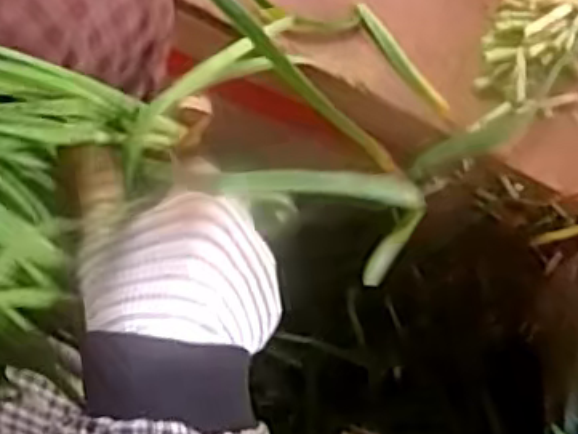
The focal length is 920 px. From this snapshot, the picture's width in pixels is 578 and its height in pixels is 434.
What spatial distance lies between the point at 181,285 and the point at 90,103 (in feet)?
0.29

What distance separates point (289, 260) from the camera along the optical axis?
795mm

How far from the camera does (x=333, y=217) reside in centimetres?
80.2

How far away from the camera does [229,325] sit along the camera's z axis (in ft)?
1.24

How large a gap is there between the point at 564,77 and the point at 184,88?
21.6 cm

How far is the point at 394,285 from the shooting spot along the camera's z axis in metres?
0.81

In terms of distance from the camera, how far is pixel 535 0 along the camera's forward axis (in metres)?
0.52

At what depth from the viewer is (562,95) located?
1.668ft

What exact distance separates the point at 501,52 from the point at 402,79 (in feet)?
0.18

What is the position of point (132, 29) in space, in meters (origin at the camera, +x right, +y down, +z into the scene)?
(-0.071, -0.084, 0.413)

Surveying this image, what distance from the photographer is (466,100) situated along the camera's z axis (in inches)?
19.86

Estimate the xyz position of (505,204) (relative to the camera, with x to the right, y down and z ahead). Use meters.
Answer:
(0.206, -0.012, 0.915)

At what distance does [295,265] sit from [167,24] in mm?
386

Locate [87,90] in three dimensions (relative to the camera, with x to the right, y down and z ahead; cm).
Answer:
(-8.6, -5.4, 38.8)

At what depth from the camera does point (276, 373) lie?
0.78m

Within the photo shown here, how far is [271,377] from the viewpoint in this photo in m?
0.78
